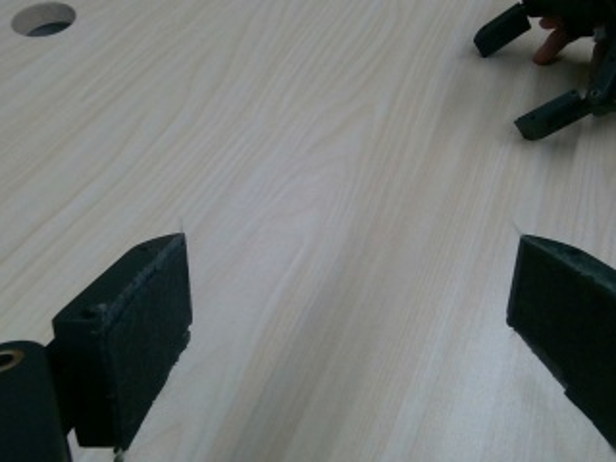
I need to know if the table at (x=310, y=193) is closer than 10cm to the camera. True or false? false
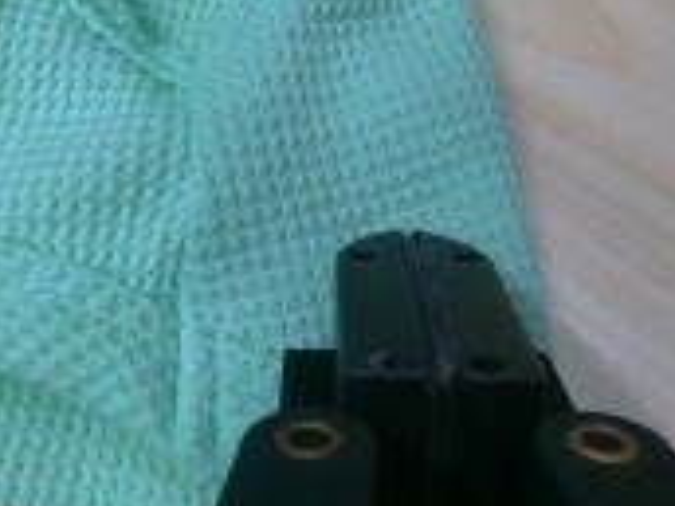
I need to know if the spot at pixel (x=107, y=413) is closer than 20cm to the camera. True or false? true
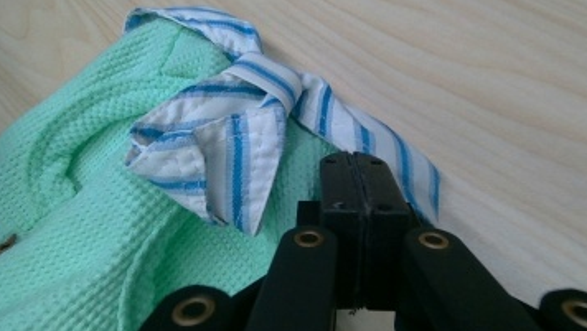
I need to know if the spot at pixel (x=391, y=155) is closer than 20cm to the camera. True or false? true
